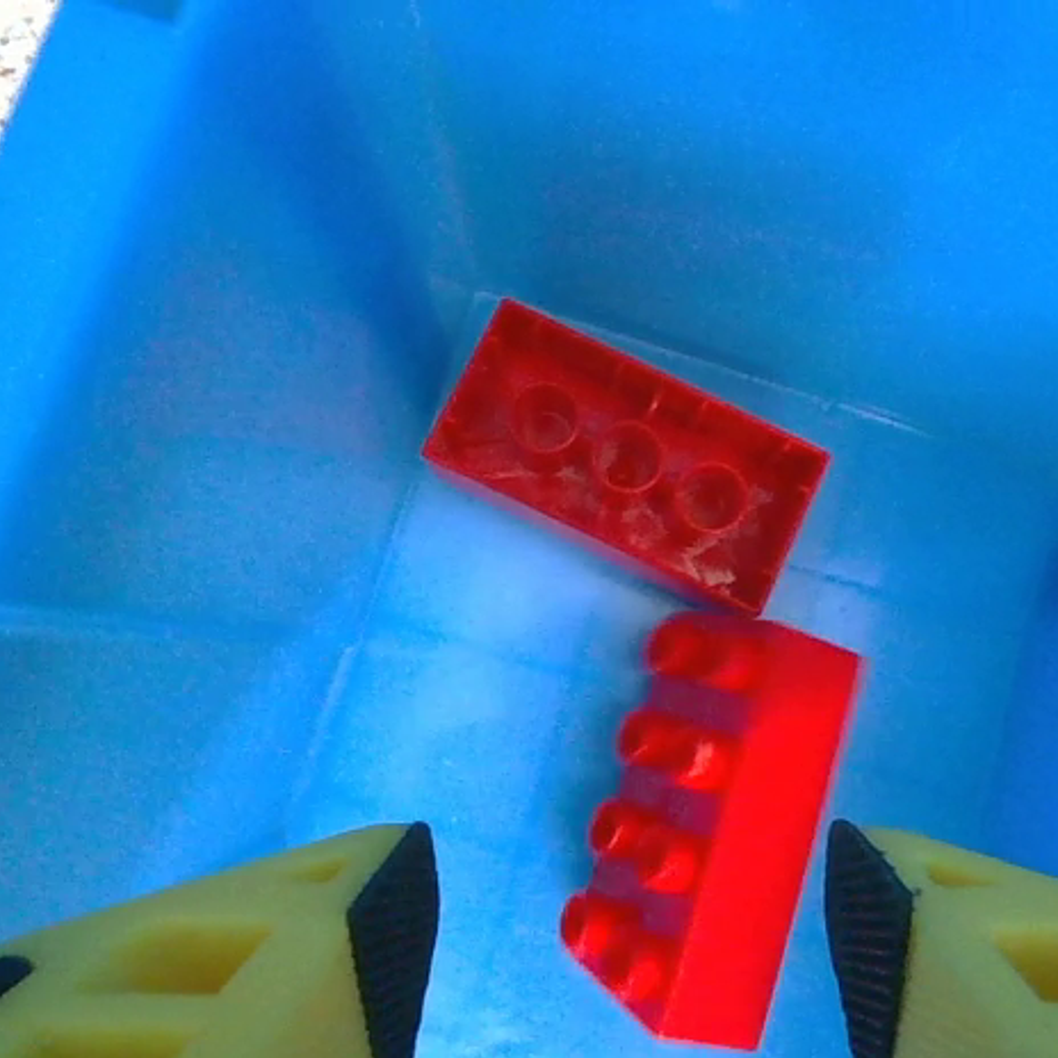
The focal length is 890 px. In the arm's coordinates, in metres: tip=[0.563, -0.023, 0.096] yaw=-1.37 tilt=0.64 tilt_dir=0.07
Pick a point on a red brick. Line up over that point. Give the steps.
Red brick: at (723, 856)
Spot straight below the gripper: (597, 797)
Offset right in the image ≈ 0.019 m
Offset up in the image ≈ -0.006 m
Image right, in the arm's axes = (cos(yaw), sin(yaw)) = (cos(-1.37), sin(-1.37)) = (0.199, -0.980)
Image up, in the arm's axes = (-sin(yaw), cos(yaw)) = (0.980, 0.199)
Move = offset right × image right + offset up × image up = 0.019 × (0.199, -0.980) + (-0.006) × (0.980, 0.199) = (-0.002, -0.020) m
Goal = tip + move = (0.563, -0.023) + (-0.002, -0.020) = (0.561, -0.043) m
Distance to move = √((-0.002)² + (-0.020)²) = 0.02010 m
Lined up already (within 0.02 m)? 0.02010 ≥ 0.02, so no
